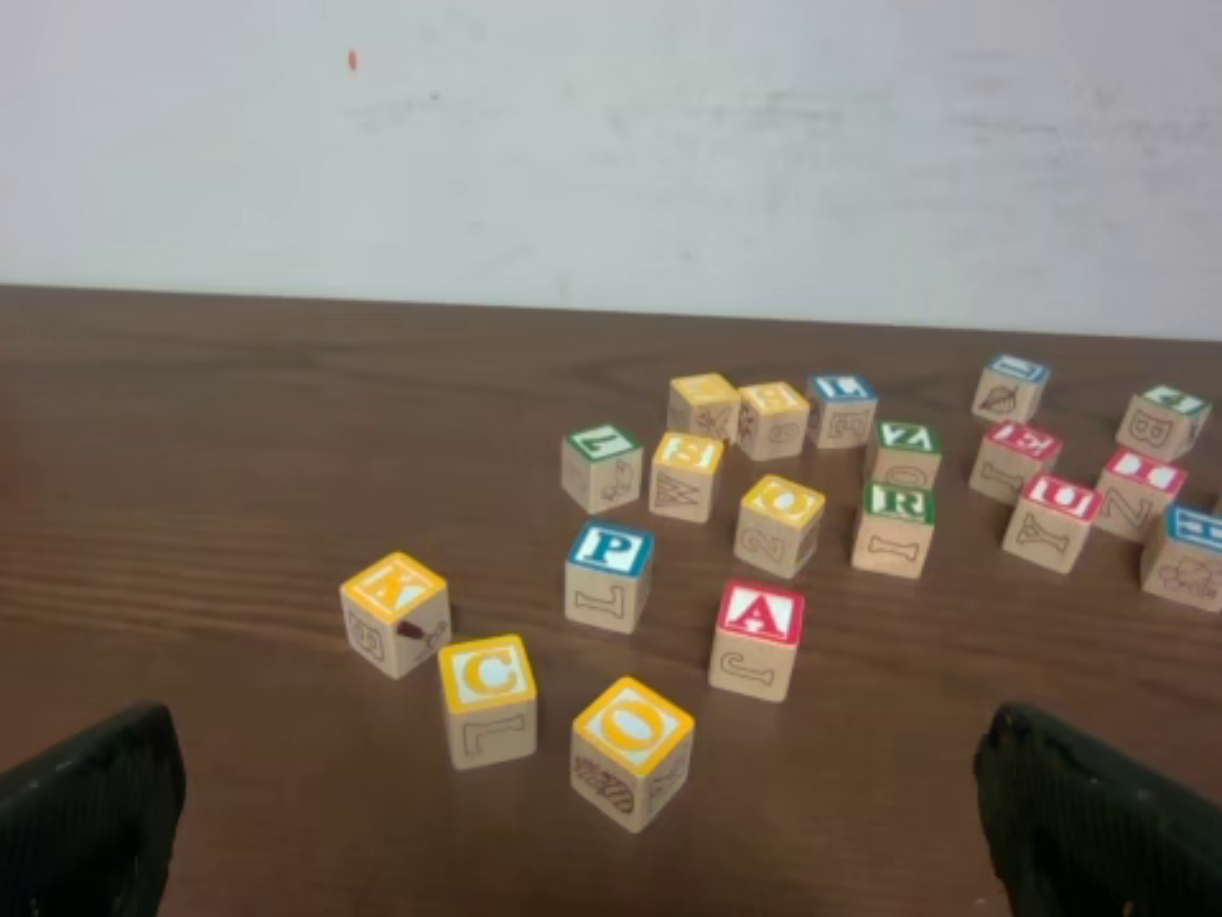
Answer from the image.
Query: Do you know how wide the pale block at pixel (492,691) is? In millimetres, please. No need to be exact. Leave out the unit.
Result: 30
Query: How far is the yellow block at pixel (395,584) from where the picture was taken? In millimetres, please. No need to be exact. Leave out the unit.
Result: 317
